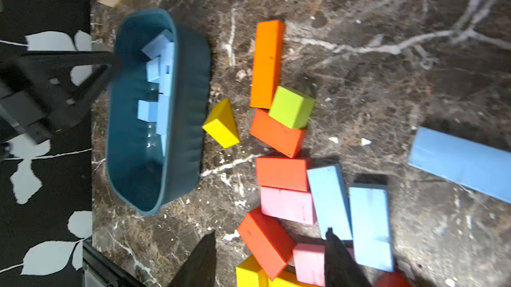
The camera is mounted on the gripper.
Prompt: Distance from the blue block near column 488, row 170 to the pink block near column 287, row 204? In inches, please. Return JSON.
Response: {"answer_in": 6.2}

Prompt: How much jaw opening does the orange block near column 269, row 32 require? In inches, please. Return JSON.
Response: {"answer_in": 1.2}

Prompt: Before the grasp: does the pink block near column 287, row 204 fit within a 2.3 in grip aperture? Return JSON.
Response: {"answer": true}

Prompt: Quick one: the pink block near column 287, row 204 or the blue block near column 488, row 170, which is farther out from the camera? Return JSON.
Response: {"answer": "pink block"}

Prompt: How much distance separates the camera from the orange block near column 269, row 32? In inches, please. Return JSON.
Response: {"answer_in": 9.6}

